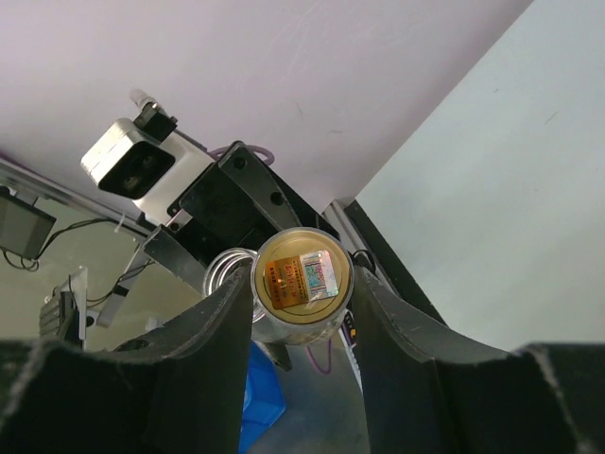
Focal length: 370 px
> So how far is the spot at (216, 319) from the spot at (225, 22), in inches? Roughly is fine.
The estimated distance from the spot at (225, 22) to the spot at (216, 319) is 27 in.
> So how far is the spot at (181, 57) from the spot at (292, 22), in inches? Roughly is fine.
The estimated distance from the spot at (292, 22) to the spot at (181, 57) is 8 in.
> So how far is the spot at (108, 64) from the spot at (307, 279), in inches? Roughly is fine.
The estimated distance from the spot at (307, 279) to the spot at (108, 64) is 27 in.
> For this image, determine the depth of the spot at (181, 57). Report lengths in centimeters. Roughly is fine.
The camera is separated from the spot at (181, 57) by 66 cm.
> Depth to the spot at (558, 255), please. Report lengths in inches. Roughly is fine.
Relative to the camera, the spot at (558, 255) sits at a depth of 18 in.
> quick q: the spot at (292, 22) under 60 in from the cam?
yes
